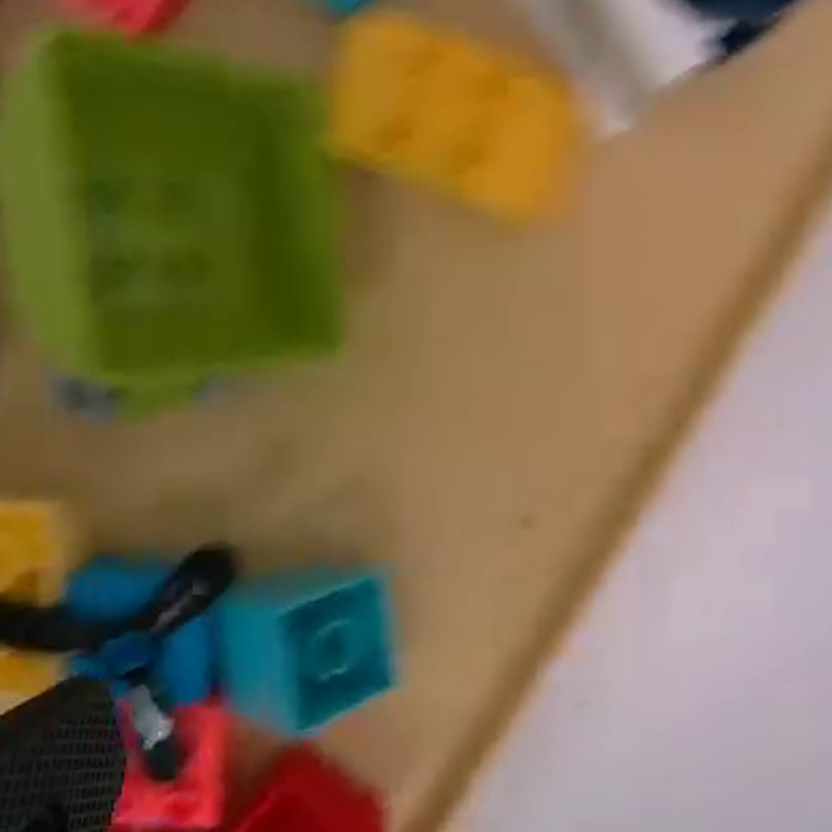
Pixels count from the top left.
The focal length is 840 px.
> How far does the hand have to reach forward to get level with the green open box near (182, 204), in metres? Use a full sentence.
The green open box near (182, 204) lies ahead of the gripper tips, along the gripper axis, by 0.105 m.
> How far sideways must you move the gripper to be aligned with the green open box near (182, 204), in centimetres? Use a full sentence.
The left/right gap between the gripper fingers and the green open box near (182, 204) measures 7.1 cm to the left.
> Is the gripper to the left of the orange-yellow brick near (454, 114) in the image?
No.
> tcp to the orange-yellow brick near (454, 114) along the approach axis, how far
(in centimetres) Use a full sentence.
Along the gripper's pointing direction, the orange-yellow brick near (454, 114) lies ahead of the fingertips by 13.1 cm.
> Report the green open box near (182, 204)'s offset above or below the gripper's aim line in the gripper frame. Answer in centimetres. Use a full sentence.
The gripper's vertical error to the green open box near (182, 204), expressed in its own frame, is 3.6 cm up.
